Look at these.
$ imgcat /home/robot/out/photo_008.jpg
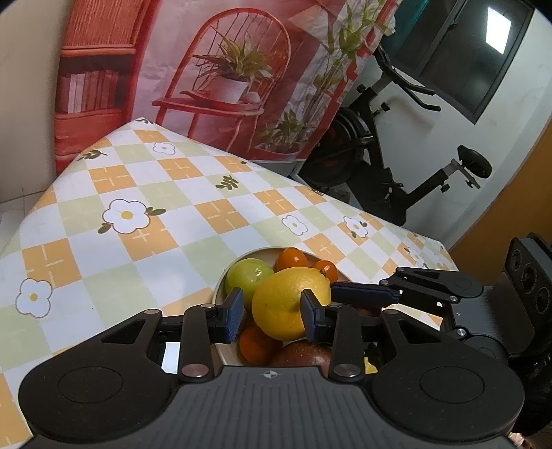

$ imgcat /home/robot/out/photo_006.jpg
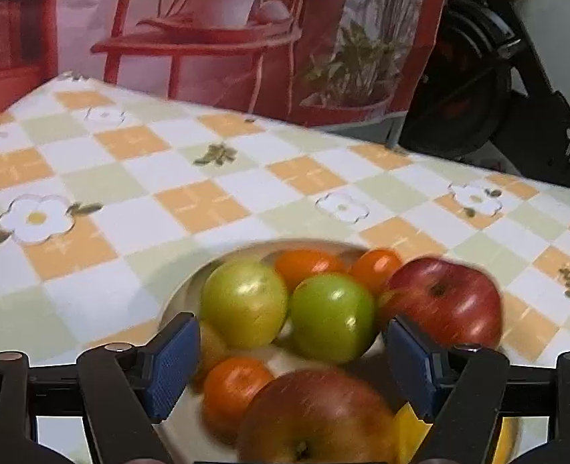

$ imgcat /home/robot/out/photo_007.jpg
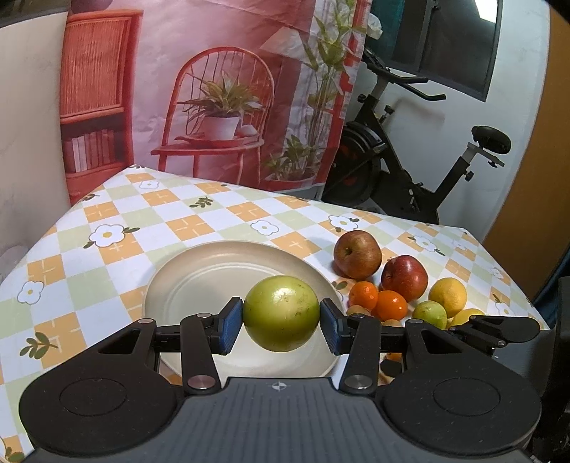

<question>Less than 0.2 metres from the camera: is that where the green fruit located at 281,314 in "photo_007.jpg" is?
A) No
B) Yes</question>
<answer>B</answer>
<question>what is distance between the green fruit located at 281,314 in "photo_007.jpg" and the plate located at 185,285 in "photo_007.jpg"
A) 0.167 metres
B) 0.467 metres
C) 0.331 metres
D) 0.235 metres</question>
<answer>A</answer>
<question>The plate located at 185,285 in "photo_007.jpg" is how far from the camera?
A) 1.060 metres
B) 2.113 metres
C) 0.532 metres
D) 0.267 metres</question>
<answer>D</answer>
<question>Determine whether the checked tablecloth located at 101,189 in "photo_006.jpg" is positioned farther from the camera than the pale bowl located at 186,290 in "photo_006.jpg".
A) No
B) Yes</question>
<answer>B</answer>
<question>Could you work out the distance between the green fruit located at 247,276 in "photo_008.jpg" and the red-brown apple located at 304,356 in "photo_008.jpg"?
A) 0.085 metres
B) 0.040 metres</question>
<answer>A</answer>
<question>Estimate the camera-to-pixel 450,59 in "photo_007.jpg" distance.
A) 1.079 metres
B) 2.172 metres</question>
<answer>A</answer>
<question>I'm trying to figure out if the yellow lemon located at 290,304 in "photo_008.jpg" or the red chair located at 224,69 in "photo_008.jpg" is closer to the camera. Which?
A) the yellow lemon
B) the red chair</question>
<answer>A</answer>
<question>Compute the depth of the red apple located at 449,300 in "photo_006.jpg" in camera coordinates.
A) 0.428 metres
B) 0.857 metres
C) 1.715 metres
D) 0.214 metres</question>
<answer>D</answer>
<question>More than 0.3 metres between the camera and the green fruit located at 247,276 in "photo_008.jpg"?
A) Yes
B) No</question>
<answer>B</answer>
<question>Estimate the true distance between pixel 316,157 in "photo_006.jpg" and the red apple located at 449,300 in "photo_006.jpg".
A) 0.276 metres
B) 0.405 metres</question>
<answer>A</answer>
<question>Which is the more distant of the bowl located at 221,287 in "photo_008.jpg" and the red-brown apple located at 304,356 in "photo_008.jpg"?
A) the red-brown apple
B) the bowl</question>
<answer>B</answer>
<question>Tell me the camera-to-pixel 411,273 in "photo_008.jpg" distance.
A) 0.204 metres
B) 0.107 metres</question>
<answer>A</answer>
